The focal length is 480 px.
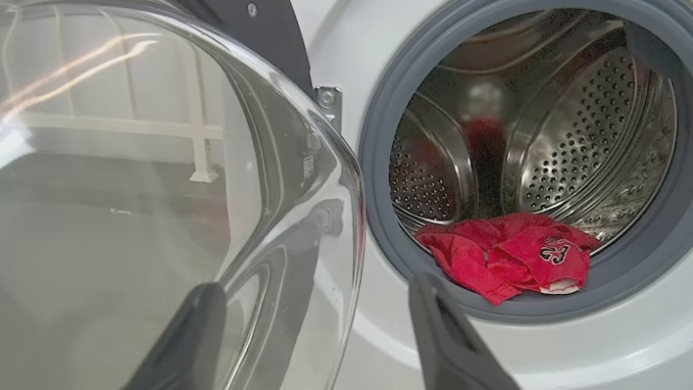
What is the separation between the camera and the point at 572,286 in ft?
1.631

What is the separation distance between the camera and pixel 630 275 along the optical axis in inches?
18.38

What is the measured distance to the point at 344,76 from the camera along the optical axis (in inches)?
16.34

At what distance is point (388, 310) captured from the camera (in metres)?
0.507

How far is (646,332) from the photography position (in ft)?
1.608

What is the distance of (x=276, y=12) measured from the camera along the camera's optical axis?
302 millimetres

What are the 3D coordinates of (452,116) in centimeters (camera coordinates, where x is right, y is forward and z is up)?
(16.0, 74.5, 12.0)

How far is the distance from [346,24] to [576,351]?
0.401m

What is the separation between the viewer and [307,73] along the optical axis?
13.85 inches

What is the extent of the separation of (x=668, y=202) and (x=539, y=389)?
0.746 ft

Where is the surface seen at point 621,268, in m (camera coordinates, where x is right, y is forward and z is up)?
(0.267, 0.476, -0.071)

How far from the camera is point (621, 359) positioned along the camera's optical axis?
50.0 centimetres

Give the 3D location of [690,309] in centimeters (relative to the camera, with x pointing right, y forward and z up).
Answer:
(33.4, 47.4, -11.1)

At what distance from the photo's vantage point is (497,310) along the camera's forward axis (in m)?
0.495

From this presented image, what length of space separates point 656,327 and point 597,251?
91 mm
